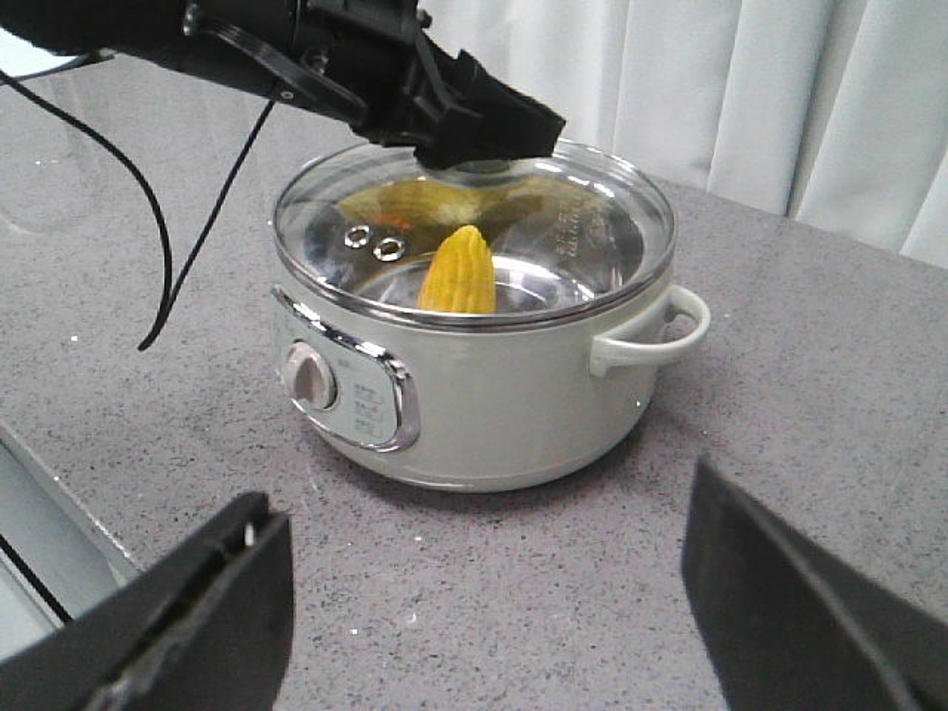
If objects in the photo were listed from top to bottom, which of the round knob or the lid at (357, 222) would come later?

the round knob

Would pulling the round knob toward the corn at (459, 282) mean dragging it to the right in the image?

yes

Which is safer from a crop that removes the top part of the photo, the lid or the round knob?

the round knob

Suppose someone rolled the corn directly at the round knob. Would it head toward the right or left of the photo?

left

